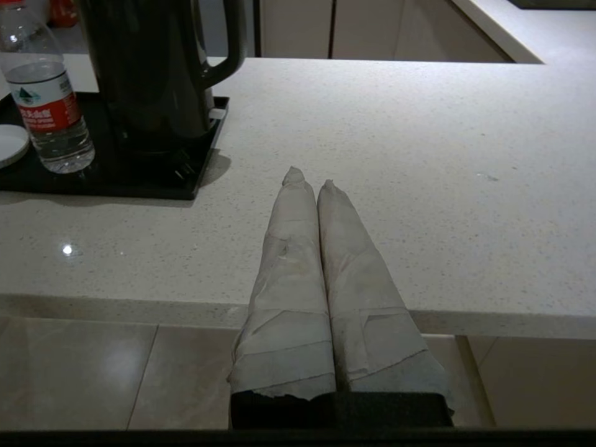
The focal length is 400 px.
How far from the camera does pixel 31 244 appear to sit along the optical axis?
0.369m

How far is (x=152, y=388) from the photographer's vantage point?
3.587 ft

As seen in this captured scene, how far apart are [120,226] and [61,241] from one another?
0.182 ft

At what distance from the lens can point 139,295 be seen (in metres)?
0.342

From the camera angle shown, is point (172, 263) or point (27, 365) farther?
point (27, 365)

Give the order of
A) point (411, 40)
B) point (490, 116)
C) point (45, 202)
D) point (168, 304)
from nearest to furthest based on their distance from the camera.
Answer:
point (168, 304) < point (45, 202) < point (490, 116) < point (411, 40)

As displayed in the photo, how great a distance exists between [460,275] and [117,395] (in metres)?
1.052

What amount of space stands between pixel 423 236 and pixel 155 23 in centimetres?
35.4

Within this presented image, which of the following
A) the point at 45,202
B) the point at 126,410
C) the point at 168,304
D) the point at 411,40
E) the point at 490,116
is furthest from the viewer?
the point at 411,40

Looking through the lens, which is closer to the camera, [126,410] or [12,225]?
[12,225]

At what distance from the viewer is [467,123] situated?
594mm

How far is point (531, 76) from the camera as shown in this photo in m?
0.727

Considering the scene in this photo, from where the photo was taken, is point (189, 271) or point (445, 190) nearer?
point (189, 271)

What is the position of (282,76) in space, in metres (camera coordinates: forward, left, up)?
(0.690, 0.029, 0.257)

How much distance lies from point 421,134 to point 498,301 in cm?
28.2

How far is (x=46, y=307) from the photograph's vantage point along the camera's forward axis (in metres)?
0.341

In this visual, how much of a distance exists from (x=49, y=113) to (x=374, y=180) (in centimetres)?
37.5

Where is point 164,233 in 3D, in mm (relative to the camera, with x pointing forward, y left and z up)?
(395, 136, -10)

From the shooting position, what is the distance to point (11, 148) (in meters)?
0.458

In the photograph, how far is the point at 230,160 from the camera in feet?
1.628

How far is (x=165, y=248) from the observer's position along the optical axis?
38.1 cm

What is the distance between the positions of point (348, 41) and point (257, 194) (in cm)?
157.9

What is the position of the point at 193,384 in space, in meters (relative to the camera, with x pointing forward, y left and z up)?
(1.104, 0.298, -0.456)
